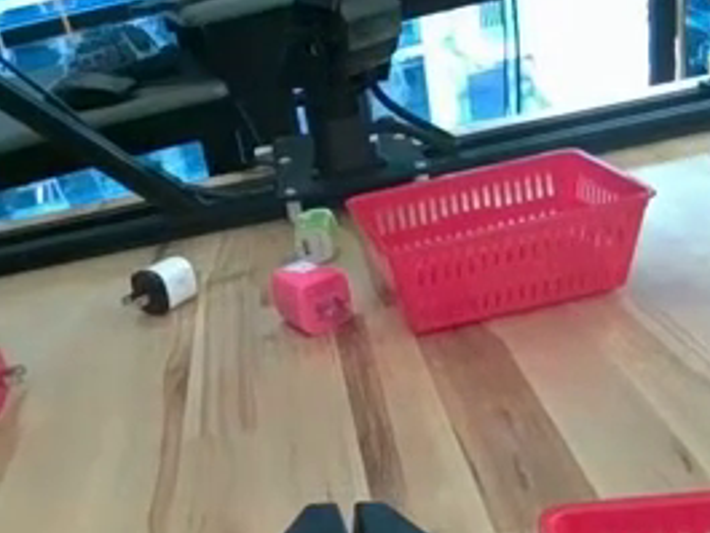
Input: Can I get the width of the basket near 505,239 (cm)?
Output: Roughly 14.7 cm
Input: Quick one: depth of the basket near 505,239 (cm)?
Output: Roughly 46.7 cm
